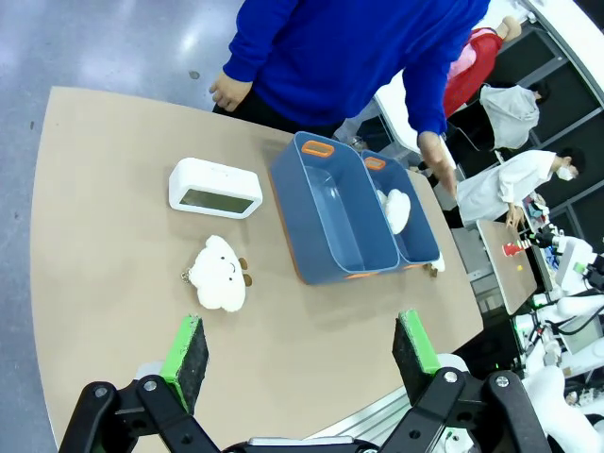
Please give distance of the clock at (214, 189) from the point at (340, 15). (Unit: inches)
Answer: 16.8 in
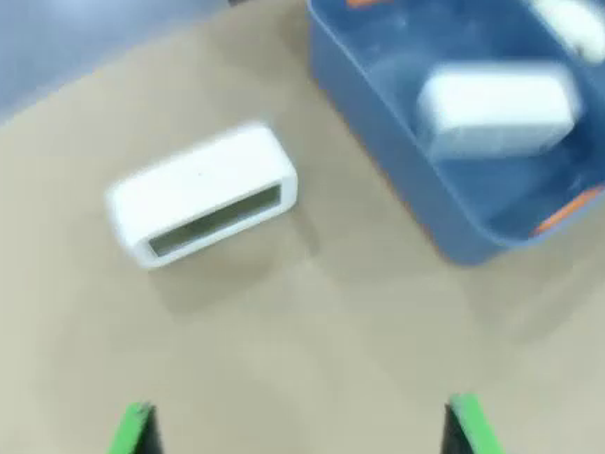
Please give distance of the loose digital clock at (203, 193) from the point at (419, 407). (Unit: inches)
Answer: 9.3 in
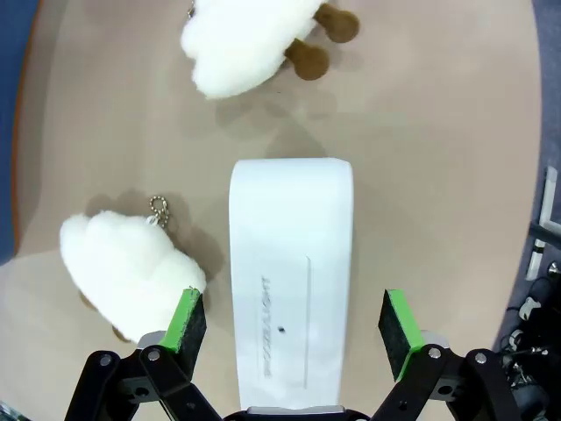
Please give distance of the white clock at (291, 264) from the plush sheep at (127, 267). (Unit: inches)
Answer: 4.0 in
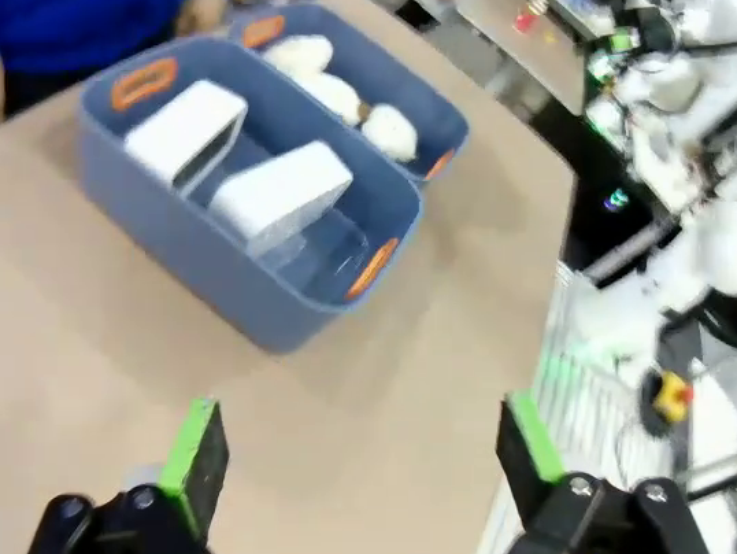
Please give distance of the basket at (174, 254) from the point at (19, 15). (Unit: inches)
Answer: 15.2 in
